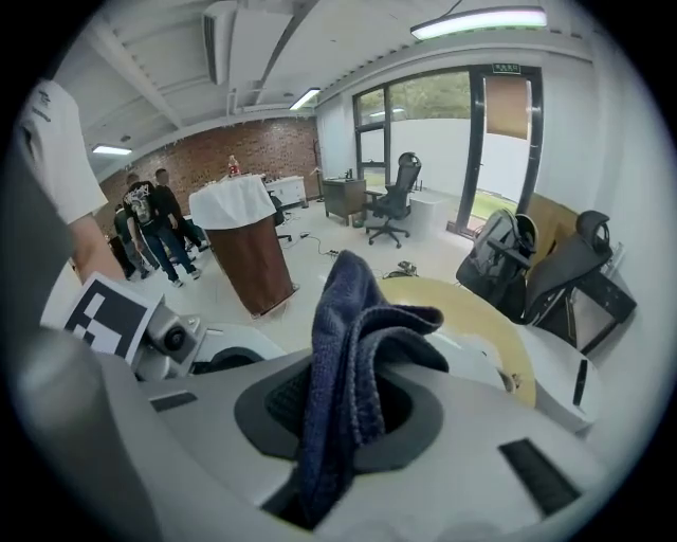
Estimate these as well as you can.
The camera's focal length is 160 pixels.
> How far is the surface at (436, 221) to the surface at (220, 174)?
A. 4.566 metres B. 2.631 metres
A.
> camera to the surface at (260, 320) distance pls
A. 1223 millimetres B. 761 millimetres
A.
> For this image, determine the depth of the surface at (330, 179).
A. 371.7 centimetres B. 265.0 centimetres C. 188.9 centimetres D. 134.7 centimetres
B.
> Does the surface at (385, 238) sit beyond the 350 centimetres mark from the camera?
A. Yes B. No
B.
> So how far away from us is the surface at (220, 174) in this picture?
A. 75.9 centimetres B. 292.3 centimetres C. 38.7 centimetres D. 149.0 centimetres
B.
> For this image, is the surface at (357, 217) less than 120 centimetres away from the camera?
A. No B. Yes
A.
